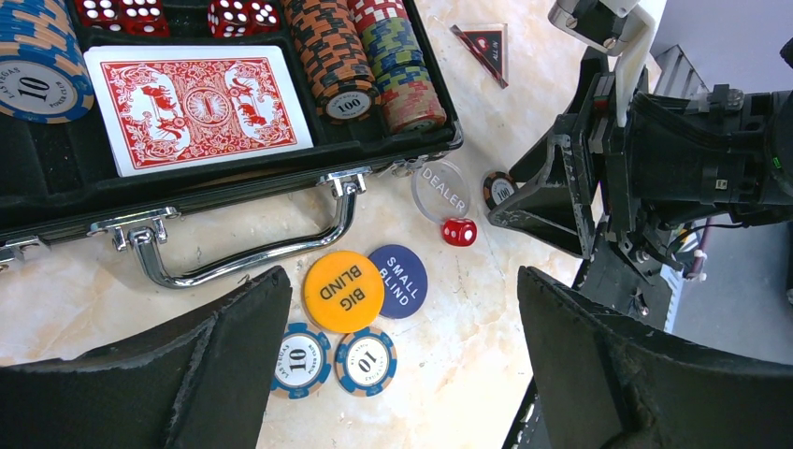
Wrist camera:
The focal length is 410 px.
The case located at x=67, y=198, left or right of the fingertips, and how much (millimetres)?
Left: 132 millimetres.
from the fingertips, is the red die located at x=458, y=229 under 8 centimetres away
No.
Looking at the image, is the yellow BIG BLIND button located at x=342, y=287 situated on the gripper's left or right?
Left.
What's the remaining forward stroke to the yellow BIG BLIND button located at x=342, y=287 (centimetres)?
4.4 centimetres.
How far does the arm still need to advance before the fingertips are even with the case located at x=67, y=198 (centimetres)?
2.7 centimetres.
